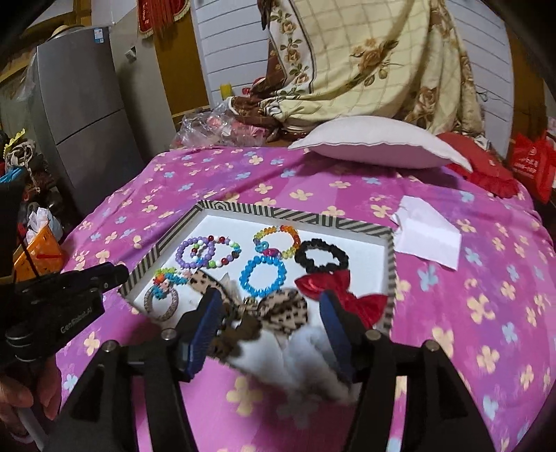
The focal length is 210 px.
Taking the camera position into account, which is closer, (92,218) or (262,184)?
(262,184)

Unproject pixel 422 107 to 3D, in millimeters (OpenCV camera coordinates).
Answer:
(601, -506, 545)

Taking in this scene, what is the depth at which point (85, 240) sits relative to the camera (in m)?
0.430

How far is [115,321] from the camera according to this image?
0.803 ft

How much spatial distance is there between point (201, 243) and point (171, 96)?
1312 millimetres

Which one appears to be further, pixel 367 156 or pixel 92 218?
pixel 92 218

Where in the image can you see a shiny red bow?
(342, 294)

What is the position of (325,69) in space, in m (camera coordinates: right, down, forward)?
(0.238, -0.704, 0.662)

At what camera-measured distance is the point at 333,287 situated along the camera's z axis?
0.228 meters

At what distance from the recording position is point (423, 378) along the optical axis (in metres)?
0.047

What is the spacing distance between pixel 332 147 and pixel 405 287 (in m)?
0.300

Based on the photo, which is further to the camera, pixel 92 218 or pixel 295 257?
pixel 92 218

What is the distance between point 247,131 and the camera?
772 millimetres

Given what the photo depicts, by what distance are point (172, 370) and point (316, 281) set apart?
0.196m

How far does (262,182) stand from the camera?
1.546 ft

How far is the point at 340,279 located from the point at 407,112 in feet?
2.680

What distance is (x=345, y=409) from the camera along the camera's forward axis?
0.468ft

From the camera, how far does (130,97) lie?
44.93 inches
